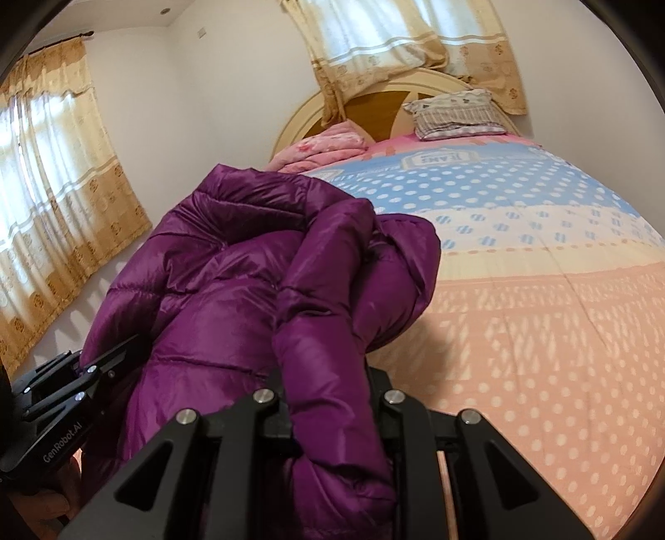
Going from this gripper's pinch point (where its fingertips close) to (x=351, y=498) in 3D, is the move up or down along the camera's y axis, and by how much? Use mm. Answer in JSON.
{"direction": "down", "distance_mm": 22}

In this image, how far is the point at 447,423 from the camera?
2.58 inches

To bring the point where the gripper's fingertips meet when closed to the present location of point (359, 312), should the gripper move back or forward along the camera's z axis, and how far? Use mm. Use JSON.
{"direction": "back", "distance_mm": 20}

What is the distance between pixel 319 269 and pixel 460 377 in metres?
0.173

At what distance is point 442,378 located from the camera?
0.198 metres

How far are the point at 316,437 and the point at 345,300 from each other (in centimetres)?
5.4

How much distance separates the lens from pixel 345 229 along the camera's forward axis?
12.2cm

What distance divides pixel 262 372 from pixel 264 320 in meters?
0.029

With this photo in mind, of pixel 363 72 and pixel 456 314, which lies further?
pixel 363 72

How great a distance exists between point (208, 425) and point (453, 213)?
501 millimetres

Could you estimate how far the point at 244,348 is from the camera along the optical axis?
11.3 cm

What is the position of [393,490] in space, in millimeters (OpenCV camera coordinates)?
(19, 56, 50)

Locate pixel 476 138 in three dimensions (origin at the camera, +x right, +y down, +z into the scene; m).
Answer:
(0.795, -0.759, 0.999)

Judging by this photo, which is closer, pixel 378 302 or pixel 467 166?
pixel 378 302

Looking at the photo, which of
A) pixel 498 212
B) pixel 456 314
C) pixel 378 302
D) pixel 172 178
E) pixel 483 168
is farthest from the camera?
pixel 172 178

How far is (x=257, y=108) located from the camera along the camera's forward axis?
5.371ft

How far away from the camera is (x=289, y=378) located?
80 millimetres

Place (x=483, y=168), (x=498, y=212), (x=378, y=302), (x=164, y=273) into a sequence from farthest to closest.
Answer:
(x=483, y=168), (x=498, y=212), (x=164, y=273), (x=378, y=302)

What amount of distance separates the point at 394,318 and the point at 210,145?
97.45 inches

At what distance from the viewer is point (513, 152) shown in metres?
0.670

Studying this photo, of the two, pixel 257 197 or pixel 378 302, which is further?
pixel 257 197

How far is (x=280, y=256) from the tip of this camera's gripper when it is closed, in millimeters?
63

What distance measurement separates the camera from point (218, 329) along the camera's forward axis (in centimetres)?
11.9

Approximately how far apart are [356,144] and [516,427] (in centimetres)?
142.9

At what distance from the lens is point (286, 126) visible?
1676 mm

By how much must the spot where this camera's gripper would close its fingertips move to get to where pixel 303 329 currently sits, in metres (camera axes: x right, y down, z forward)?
(-0.009, -0.020, -0.041)

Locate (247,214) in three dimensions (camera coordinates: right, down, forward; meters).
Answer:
(-0.056, -0.049, 0.173)
